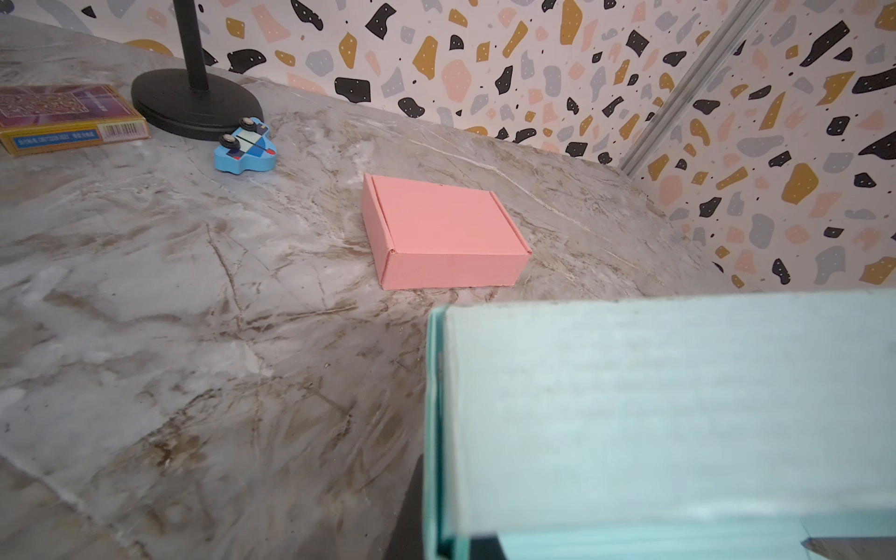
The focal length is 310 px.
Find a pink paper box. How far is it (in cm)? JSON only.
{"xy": [443, 234], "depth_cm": 28.9}
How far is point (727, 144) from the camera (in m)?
0.63
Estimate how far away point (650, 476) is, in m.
0.05
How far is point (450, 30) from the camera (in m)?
0.49
